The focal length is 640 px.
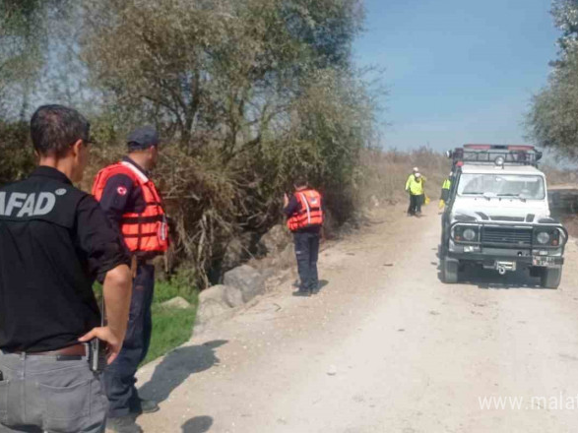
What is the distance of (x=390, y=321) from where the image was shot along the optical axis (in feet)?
26.8

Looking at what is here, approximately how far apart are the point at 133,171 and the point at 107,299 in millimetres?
2079

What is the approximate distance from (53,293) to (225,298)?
8.97 meters

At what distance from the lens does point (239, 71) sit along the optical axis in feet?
48.0

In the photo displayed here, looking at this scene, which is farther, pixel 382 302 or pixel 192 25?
pixel 192 25

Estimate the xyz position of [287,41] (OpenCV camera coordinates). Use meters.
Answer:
(-0.05, -4.30, 15.66)

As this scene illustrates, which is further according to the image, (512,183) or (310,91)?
(310,91)

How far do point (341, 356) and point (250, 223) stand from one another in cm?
1080

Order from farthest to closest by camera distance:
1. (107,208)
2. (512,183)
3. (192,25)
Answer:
(192,25) > (512,183) > (107,208)

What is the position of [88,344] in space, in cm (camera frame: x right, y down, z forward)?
(-83, 53, 266)

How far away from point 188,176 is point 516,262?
750 centimetres

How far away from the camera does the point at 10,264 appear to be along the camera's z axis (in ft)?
8.49

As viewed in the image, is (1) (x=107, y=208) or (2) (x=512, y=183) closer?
(1) (x=107, y=208)

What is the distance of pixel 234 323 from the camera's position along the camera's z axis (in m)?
8.21

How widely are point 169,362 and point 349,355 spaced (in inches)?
72.7

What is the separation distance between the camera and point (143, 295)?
4651 mm

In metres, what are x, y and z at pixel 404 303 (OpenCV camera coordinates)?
(1.68, 1.27, 9.20)

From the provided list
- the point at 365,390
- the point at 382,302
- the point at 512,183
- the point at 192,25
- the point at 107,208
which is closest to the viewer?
the point at 107,208

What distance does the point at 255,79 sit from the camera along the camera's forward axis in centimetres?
1570

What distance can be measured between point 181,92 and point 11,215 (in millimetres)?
12758

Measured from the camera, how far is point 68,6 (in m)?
16.4

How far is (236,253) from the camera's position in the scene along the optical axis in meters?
16.0

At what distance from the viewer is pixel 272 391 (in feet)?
18.6
